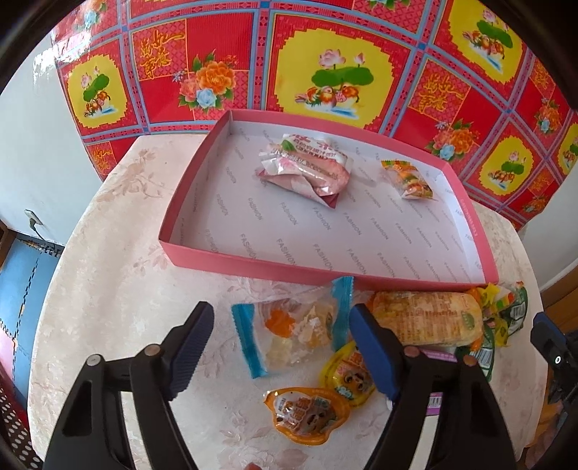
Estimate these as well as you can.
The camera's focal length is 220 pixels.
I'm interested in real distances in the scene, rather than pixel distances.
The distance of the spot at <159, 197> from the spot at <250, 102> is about 13.4 centimetres.
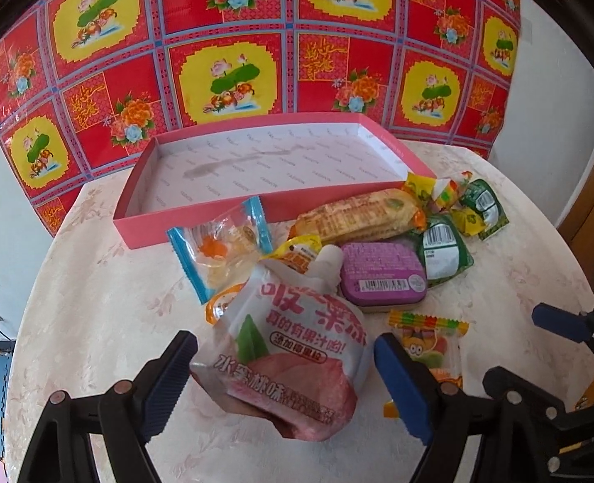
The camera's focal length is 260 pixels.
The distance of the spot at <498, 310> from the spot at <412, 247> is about 9.1 centimetres.
